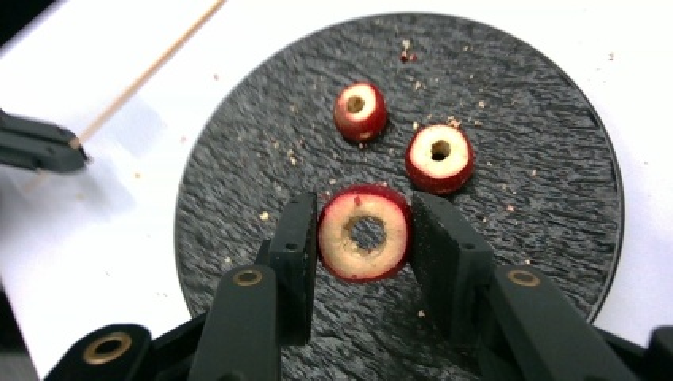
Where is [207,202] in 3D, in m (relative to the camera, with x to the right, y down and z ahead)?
(-0.072, 0.007, 0.192)

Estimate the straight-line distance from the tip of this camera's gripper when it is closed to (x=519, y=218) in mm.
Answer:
79

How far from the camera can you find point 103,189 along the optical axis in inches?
9.66

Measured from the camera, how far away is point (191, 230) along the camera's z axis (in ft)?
0.607

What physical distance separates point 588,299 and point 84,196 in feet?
0.990

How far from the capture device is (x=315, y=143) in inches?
7.74

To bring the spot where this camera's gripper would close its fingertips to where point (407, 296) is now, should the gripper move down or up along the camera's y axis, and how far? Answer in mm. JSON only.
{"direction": "down", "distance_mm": 40}

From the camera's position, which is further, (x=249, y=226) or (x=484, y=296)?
(x=249, y=226)

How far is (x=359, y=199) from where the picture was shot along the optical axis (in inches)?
3.89

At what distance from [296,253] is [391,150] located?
0.122 meters

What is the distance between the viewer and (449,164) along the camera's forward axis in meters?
0.150

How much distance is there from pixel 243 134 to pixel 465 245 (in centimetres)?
16.3

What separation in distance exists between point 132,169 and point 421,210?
228 mm

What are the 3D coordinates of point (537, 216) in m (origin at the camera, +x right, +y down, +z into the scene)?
(0.085, 0.011, 0.145)

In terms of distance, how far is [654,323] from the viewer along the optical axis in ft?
0.437

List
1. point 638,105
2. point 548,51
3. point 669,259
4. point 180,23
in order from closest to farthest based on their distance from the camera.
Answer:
point 669,259
point 638,105
point 548,51
point 180,23

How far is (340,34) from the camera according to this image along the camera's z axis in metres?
0.207

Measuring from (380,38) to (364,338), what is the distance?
161 mm

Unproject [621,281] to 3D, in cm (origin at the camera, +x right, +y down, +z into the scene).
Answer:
(11.8, 3.8, 14.1)

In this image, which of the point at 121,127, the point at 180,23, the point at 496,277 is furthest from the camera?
the point at 180,23

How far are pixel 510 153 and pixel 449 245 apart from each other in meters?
0.105

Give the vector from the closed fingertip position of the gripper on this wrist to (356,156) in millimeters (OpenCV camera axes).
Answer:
(2, -25, 75)

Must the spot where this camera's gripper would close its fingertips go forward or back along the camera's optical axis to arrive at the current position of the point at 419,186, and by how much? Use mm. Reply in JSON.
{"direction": "forward", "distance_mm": 51}

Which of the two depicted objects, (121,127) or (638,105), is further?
(121,127)

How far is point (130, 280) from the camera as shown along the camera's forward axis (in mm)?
209

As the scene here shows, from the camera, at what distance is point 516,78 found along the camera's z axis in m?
0.167

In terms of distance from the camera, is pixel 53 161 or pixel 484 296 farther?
pixel 53 161
